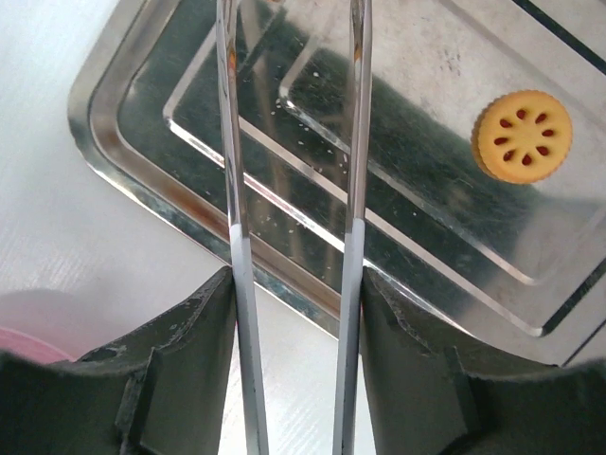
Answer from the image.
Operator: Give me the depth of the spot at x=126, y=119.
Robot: Around 217 mm.
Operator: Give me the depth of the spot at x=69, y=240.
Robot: Around 232 mm.
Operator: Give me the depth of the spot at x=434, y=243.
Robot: Around 223 mm.
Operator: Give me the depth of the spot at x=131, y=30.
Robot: Around 203 mm.
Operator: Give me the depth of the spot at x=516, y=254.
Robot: Around 222 mm.
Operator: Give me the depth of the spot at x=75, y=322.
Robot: Around 242 mm.
